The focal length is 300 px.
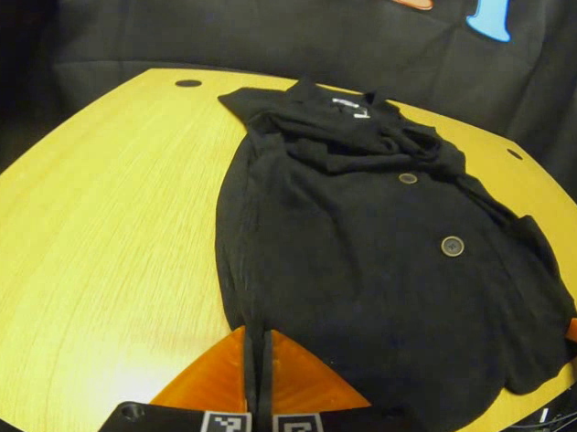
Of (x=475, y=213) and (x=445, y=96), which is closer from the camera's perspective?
(x=475, y=213)

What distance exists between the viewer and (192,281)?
0.177m

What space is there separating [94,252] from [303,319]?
6.07 inches

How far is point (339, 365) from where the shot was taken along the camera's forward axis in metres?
0.145

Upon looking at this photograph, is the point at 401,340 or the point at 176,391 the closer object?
the point at 176,391

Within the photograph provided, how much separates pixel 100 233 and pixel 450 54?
0.914 metres

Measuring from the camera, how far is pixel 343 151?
1.025 feet

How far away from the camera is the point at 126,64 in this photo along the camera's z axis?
0.658 metres

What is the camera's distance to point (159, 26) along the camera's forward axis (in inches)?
23.15

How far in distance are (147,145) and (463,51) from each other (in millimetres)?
857

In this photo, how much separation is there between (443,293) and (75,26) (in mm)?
1100

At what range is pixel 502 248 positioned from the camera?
9.56 inches

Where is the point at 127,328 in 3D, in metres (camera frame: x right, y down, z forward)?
(-0.093, 0.076, 0.140)

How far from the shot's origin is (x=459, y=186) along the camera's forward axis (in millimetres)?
317

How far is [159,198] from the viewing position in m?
0.229

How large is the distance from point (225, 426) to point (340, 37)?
847mm

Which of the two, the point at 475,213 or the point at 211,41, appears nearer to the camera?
the point at 475,213

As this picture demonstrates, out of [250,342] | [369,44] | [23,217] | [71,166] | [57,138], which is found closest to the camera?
[250,342]

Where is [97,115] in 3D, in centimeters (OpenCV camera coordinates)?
(-27.7, -17.0, 33.3)

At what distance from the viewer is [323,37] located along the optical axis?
63.2 centimetres

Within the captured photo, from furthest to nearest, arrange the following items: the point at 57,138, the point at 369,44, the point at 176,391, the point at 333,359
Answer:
1. the point at 369,44
2. the point at 57,138
3. the point at 333,359
4. the point at 176,391

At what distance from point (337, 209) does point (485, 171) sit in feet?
1.212

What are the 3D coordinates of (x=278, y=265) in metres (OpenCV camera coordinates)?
(-0.007, 0.039, 0.196)
